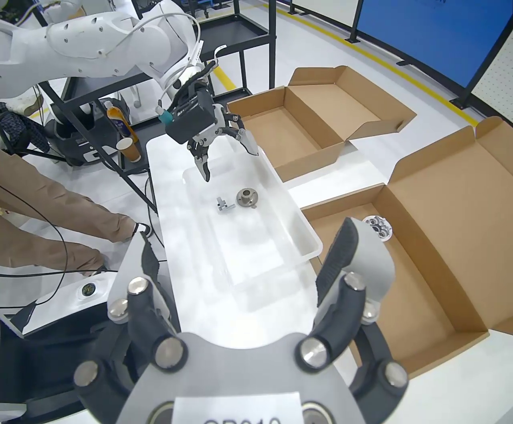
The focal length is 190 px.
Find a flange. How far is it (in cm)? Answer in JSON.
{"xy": [245, 197], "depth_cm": 47.7}
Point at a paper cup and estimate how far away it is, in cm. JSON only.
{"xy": [129, 149], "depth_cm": 81.9}
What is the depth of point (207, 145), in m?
0.381
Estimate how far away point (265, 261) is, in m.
0.416
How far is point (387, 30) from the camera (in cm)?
162.4
